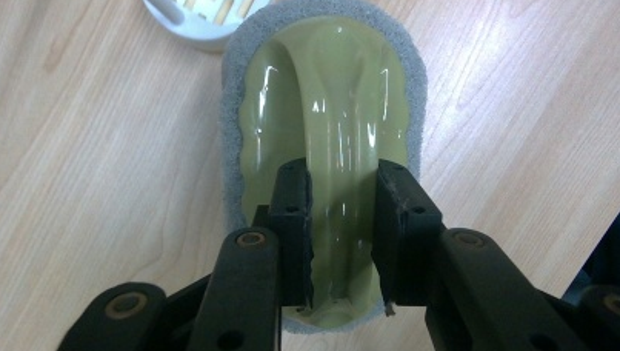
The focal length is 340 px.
Input: Length of the straight line joining the spot at pixel column 606, row 191 and the green scrubber sponge at column 322, row 108 (m)? Round it.
Output: roughly 0.22 m
Input: Length of the straight line joining the spot at pixel column 230, row 19 and the spot at pixel column 536, row 131 (m)? Round it.
Output: roughly 0.19 m
Input: Length of the straight line joining the spot at pixel column 591, row 139 and the spot at pixel column 554, row 63 (m)? Round it.
Output: roughly 0.05 m
Input: Length of the straight line joining the spot at pixel column 474, row 136 and the spot at pixel column 548, row 80 (m)? Round it.
Output: roughly 0.05 m
